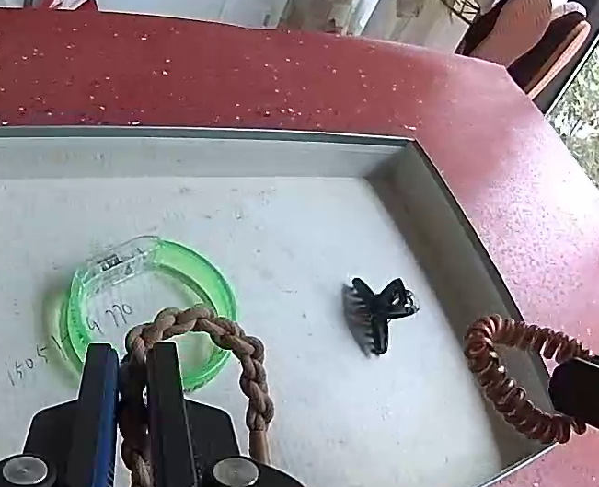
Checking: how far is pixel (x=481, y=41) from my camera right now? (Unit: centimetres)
98.3 centimetres
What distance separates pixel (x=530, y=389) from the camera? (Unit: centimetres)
29.1 centimetres
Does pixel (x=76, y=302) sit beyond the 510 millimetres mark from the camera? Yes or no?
no
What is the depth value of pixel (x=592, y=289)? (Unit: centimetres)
42.6 centimetres
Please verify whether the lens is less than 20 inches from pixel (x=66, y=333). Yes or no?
yes
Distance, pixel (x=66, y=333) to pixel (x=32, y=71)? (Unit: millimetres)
191 millimetres
